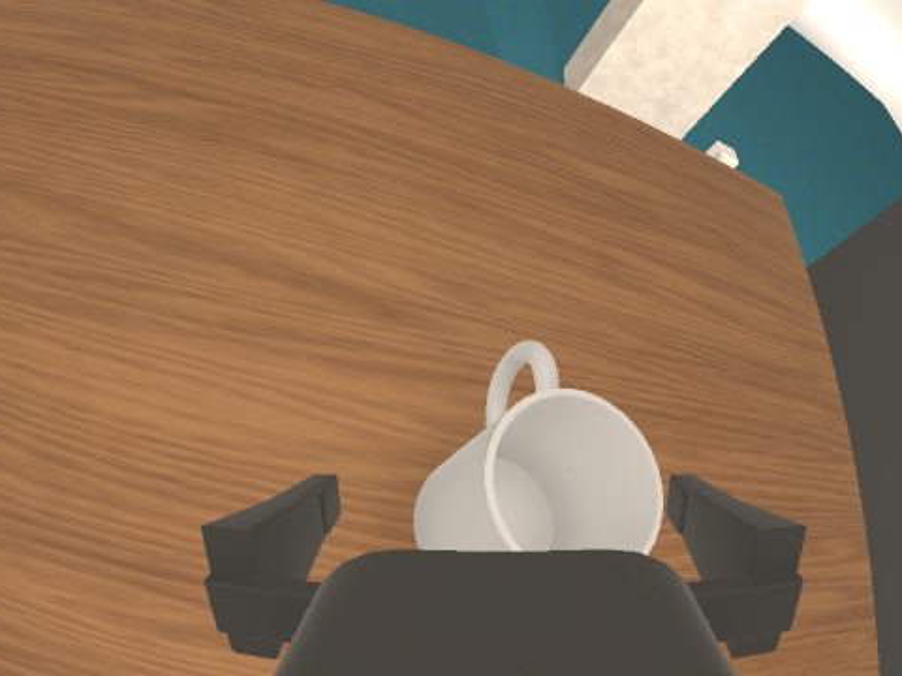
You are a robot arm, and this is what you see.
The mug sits 12.0 cm from the gripper's fingertips.
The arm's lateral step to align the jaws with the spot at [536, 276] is 2.1 cm to the right.
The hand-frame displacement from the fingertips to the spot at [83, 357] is 20.2 cm to the left, 3.1 cm up and 6.0 cm forward.
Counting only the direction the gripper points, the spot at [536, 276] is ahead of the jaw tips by 20.8 cm.
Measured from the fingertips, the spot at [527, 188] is 28.1 cm away.
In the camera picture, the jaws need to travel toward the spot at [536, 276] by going up.
